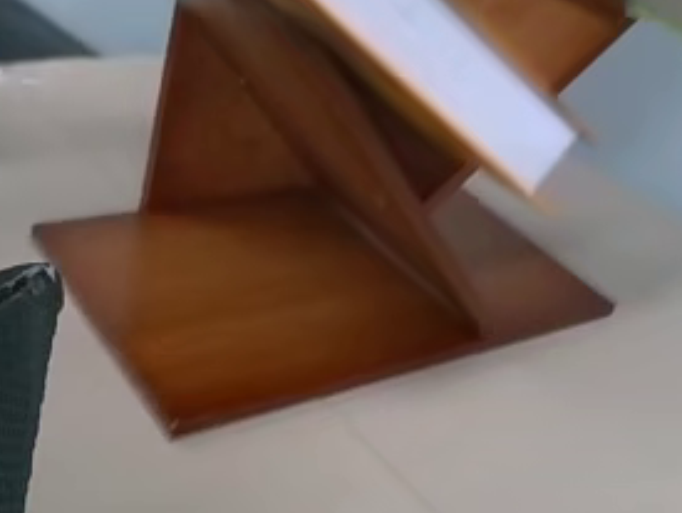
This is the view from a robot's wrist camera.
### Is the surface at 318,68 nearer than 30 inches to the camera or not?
yes

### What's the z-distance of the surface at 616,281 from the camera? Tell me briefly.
Somewhere near 25.0 inches.

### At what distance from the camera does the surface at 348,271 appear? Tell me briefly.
Estimated at 21.5 inches.

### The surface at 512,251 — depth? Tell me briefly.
24.4 inches from the camera.

